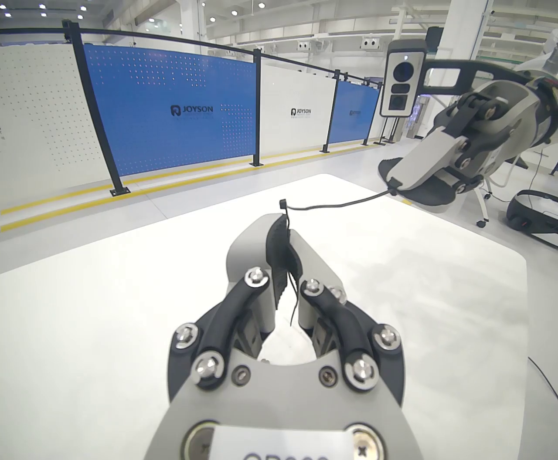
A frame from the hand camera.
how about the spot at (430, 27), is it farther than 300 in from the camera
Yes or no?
No.
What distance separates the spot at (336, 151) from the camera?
It's roughly 3.44 m from the lens.
